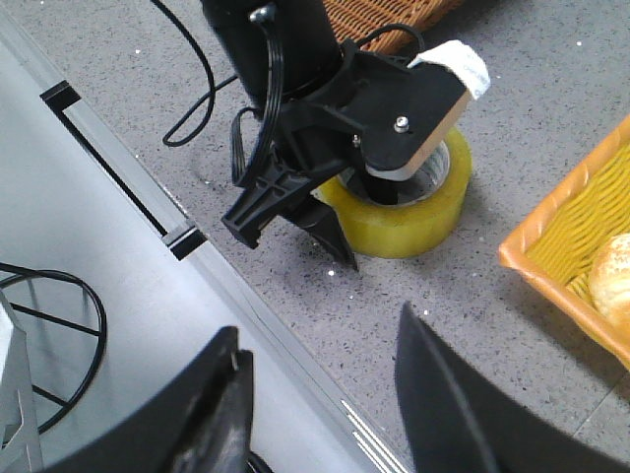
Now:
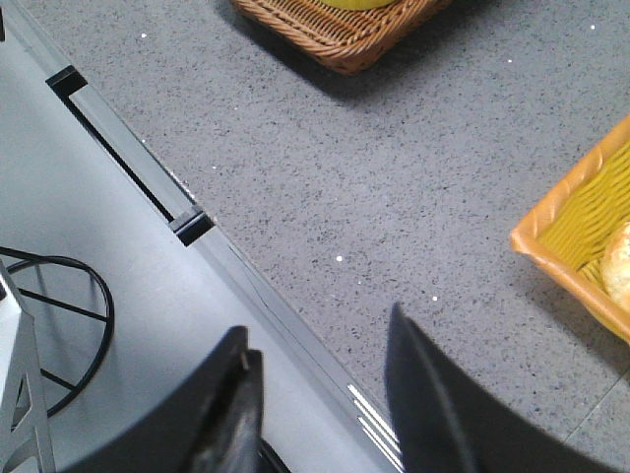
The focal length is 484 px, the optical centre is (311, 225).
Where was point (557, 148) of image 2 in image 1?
[545, 162]
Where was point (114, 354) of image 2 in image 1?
[106, 369]
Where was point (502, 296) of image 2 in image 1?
[492, 310]
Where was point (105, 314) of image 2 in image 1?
[98, 329]
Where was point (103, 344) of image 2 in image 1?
[96, 359]
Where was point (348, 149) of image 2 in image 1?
hidden
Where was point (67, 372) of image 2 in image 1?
[59, 388]
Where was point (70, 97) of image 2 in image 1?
[64, 111]
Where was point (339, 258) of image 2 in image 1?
[330, 272]
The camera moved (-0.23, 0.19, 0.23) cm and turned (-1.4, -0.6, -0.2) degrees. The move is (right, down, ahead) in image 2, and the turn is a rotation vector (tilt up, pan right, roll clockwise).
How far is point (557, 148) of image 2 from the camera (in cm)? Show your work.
Match in image 1: (545, 162)
Lens distortion: small
With the camera's turn undone = (545, 162) rotated by (1.4, 0.6, 0.2) degrees = (552, 150)
Parallax in x = 552 - 557 = -5 px, too small to triangulate
Depth by eye ~ 38.0 cm
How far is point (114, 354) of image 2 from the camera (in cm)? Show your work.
Match in image 1: (106, 369)
Lens distortion: small
With the camera's turn undone = (106, 369) rotated by (1.4, 0.6, 0.2) degrees = (113, 355)
Parallax in x = 113 - 114 = -1 px, too small to triangulate
Depth by eye ~ 124.1 cm
